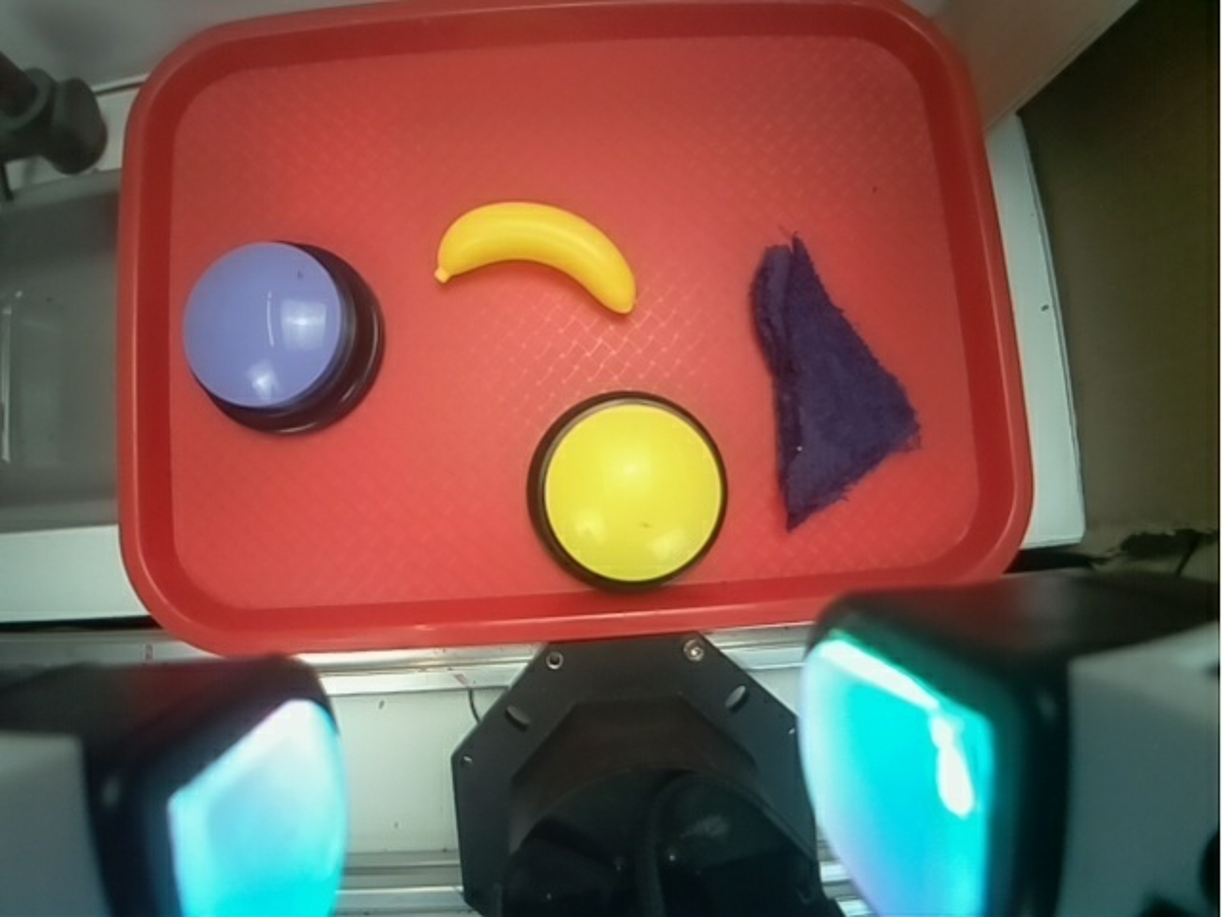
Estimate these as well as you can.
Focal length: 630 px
> What is the Euclidean distance between the toy banana at 539,249 and the lilac-blue button at 272,331? [cm]
11.7 cm
> the depth at the lilac-blue button at 272,331? [cm]
25.4 cm
> I'm about to grab the yellow button at 629,490. How wide is it? [cm]
8.0 cm
> Kindly provide the distance between the yellow button at 629,490 and the dark blue cloth at 825,388. [cm]
10.1 cm
